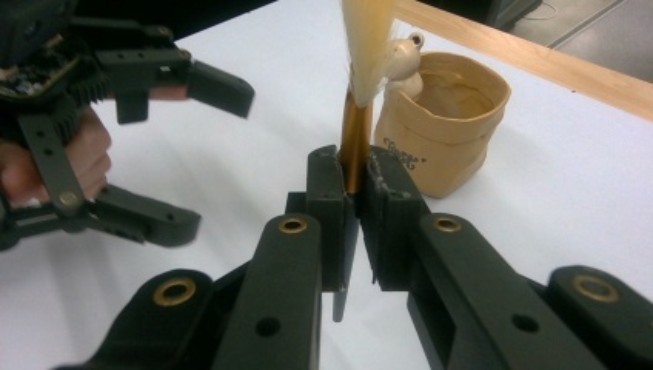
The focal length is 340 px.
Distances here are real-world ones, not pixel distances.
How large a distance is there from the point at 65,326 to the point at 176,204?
0.104 metres

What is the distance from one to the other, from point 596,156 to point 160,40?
0.332 meters

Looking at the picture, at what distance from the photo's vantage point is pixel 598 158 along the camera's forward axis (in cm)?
26.6

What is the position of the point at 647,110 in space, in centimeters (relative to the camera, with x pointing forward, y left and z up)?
(32.7, -31.5, 7.3)

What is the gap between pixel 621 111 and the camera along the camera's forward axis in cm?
29.9

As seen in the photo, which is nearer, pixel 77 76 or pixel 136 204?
pixel 136 204

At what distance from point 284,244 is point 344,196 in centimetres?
2.2

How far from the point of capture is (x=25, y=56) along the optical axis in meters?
0.152

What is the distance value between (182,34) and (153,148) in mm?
285

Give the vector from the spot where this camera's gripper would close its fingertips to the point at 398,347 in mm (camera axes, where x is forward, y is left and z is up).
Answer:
(76, -32, -85)

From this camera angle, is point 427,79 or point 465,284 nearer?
point 465,284

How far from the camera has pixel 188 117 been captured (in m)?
0.340

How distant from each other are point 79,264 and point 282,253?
246 millimetres

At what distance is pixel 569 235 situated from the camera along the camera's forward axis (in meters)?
0.224

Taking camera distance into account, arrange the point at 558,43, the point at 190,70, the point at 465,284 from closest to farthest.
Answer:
the point at 465,284 < the point at 190,70 < the point at 558,43

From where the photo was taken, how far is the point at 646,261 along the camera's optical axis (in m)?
0.209

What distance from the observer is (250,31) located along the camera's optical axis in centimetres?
45.1

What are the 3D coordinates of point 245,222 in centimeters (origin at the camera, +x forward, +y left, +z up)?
(25.2, 6.0, -2.9)

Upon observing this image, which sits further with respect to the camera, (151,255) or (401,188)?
(151,255)

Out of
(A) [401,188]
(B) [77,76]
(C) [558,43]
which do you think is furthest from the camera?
(C) [558,43]

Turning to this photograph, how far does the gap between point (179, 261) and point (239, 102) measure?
0.118 m

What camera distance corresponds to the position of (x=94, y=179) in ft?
0.630

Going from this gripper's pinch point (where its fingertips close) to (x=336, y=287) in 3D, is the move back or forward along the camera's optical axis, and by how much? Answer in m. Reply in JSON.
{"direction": "back", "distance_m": 0.027}

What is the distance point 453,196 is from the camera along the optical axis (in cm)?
25.3

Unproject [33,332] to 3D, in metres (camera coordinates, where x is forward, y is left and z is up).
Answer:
(0.211, 0.185, -0.093)

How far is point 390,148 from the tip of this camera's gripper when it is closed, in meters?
0.144

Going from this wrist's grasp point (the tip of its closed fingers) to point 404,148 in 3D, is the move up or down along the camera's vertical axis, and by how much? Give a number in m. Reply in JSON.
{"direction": "up", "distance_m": 0.031}
